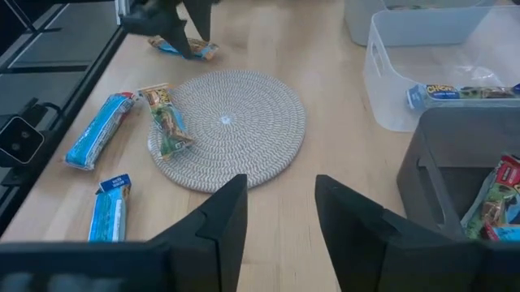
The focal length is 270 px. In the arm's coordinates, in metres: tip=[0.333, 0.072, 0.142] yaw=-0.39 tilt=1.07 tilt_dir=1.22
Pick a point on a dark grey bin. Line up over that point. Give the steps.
Dark grey bin: at (465, 135)
Spot straight below the gripper: (285, 282)
Error right in the picture ≈ 0.174 m
Error up in the picture ≈ 0.110 m
Picture right, in the arm's axes = (cos(yaw), sin(yaw)) = (cos(-0.39), sin(-0.39)) = (0.925, -0.380)
Picture up, in the arm's axes = (-sin(yaw), cos(yaw)) = (0.380, 0.925)
Move = error right * picture right + error up * picture up = 0.174 * (0.925, -0.380) + 0.110 * (0.380, 0.925) = (0.203, 0.036) m
Target = tip + move = (0.333, 0.072) + (0.203, 0.036) = (0.536, 0.108) m
Length of the move = sqrt(0.203^2 + 0.036^2) = 0.206 m
Already lined up (within 0.02 m)? 0.206 >= 0.02, so no
